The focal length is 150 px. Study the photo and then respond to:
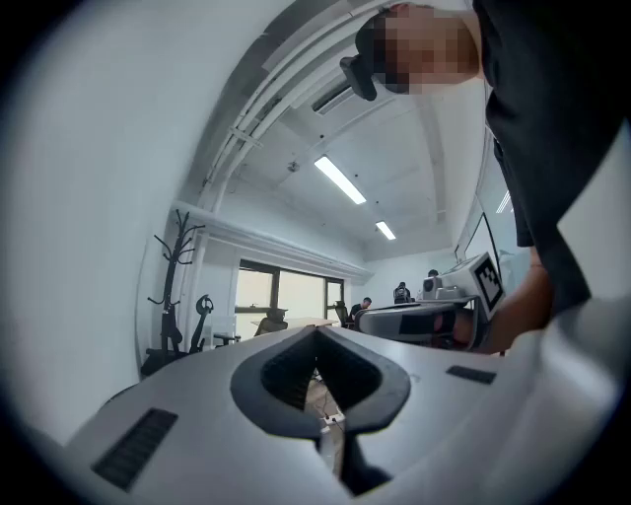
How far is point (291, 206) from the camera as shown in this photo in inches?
123.05

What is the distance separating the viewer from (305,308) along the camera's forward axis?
3.518 m

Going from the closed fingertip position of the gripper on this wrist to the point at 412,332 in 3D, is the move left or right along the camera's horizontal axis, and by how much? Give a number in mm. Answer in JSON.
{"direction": "right", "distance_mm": 82}

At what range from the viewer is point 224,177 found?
1.761 meters

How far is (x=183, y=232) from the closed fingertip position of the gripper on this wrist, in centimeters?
132.3

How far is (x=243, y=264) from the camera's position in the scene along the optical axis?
98.49 inches

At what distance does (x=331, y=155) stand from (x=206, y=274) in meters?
2.730

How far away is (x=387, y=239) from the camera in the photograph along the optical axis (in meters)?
4.722

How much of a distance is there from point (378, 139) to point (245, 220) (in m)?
2.514

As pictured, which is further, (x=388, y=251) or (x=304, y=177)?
(x=388, y=251)

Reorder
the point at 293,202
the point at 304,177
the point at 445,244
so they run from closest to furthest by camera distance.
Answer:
1. the point at 304,177
2. the point at 293,202
3. the point at 445,244

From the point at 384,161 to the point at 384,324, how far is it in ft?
9.869

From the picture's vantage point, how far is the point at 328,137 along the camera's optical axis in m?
1.838

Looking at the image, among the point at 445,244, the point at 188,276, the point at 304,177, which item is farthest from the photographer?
the point at 445,244

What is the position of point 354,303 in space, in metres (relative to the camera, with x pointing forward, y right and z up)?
(4.719, 1.322, -1.695)

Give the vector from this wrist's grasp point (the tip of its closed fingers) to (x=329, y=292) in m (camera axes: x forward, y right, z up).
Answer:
(4.117, 0.427, -1.110)

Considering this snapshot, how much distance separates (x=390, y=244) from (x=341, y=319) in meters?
2.956

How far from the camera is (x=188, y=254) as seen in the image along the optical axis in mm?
1561

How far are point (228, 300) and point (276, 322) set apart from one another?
0.905m

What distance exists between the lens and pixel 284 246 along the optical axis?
237.0cm

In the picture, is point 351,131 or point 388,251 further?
point 388,251

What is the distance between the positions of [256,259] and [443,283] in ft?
8.806

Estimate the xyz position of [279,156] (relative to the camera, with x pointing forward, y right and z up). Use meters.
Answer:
(2.186, -0.591, 1.614)

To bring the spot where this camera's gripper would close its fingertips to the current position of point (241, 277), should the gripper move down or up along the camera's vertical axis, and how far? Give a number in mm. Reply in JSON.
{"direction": "down", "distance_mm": 404}

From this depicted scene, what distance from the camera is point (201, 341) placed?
3.670 feet

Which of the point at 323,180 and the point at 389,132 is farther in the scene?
the point at 323,180

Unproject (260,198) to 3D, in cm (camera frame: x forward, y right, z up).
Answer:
(255.4, -99.8, 99.8)
